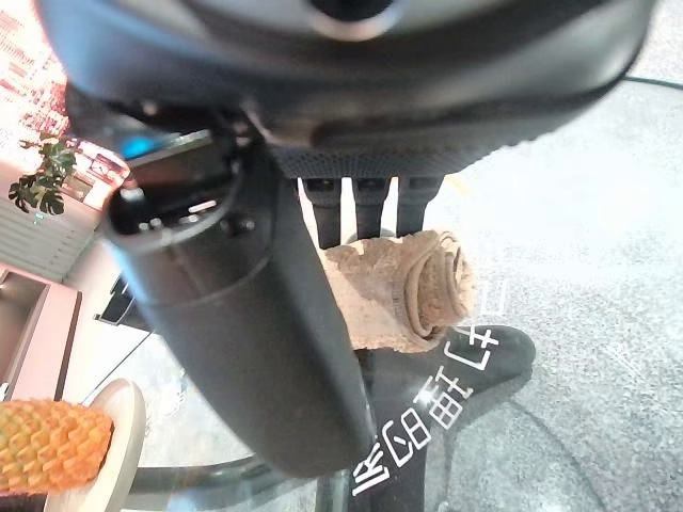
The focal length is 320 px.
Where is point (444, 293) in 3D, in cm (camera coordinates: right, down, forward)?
(4.5, 1.1, 14.1)

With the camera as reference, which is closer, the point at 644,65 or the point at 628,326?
the point at 628,326

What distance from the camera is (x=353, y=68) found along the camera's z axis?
0.153ft

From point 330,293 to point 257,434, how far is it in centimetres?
3.9

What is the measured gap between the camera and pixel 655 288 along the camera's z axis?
41.9 cm

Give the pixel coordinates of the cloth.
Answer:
[388,293]

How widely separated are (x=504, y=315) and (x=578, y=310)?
0.099m

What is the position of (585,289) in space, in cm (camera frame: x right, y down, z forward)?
(35.5, 3.1, 47.0)

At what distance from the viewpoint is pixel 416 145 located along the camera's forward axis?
6.1 cm

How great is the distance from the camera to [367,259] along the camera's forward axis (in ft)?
0.440

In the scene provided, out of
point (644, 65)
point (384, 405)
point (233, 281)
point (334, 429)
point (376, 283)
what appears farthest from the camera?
point (644, 65)

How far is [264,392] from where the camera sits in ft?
0.238

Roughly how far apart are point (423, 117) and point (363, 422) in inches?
3.19

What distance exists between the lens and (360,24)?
4.4 cm

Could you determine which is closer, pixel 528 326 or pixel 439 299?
pixel 439 299

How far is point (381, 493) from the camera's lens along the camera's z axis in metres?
0.175

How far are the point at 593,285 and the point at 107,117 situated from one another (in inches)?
22.75

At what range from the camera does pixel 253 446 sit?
0.274 ft
